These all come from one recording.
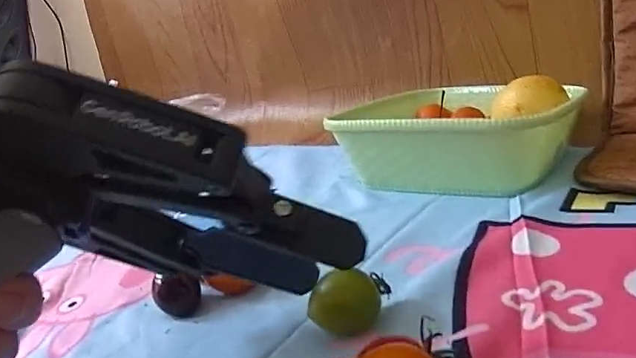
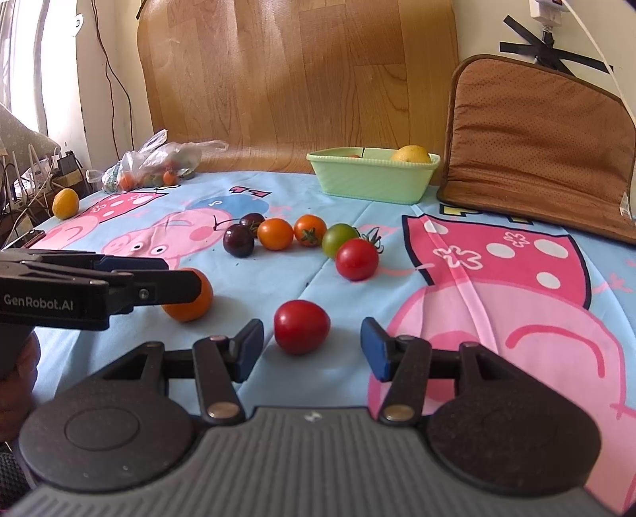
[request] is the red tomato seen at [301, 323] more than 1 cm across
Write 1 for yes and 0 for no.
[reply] 1
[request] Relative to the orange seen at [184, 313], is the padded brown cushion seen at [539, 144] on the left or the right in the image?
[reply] Right.
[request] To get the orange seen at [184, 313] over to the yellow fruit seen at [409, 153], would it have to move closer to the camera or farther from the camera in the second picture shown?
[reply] Farther.
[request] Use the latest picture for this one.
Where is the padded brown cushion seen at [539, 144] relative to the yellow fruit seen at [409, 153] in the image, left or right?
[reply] Right.
